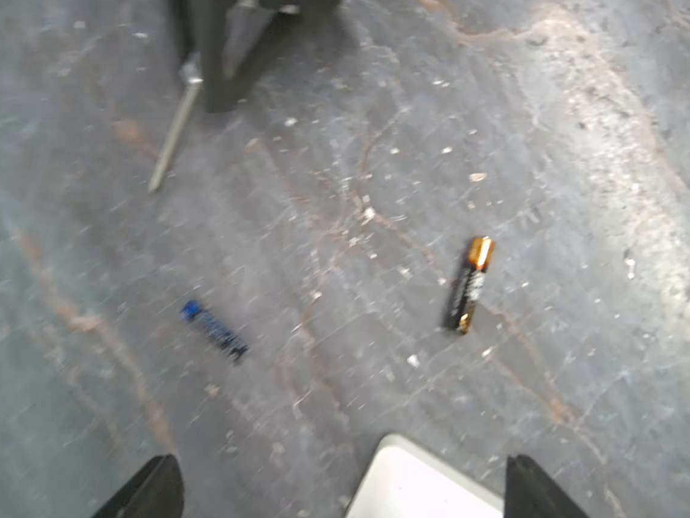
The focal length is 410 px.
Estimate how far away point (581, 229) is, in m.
0.18
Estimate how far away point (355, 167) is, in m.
0.21
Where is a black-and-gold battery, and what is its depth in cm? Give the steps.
Position in the image: (469, 283)
Endpoints: (455, 329), (484, 237)
Span in pixels = sqrt((484 - 455)**2 + (329 - 237)**2) = 96 px
Actual span ~ 4.3 cm
Depth = focal length * actual span / span in pixels = 410 * 4.3 / 96 = 18.4 cm
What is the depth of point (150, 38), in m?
0.24
